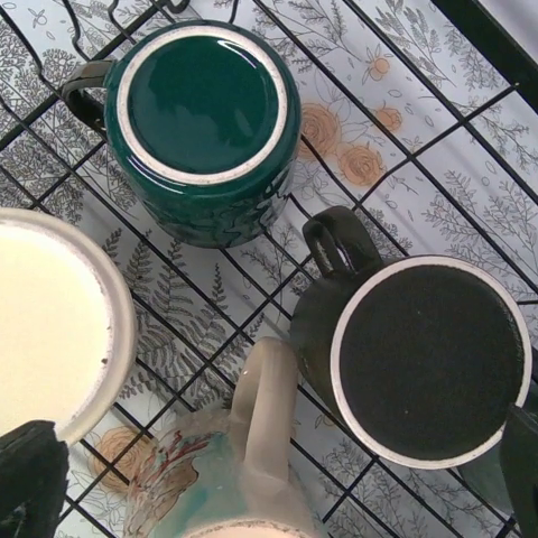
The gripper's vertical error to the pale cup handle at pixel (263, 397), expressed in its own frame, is 67 mm down.
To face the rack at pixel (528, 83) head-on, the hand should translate 166 mm to the right and 47 mm up.
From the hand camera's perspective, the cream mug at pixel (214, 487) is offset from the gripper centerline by 69 mm down.
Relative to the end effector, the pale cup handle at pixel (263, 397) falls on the left.
